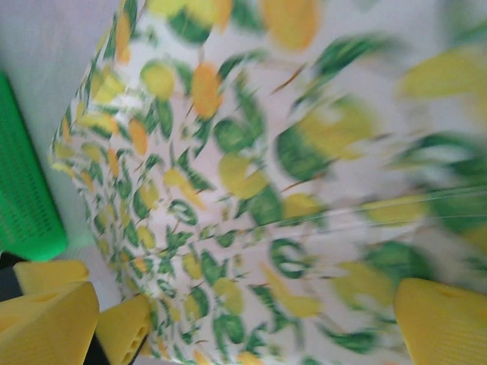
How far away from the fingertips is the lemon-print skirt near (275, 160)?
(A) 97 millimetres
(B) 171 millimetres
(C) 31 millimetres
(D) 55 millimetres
D
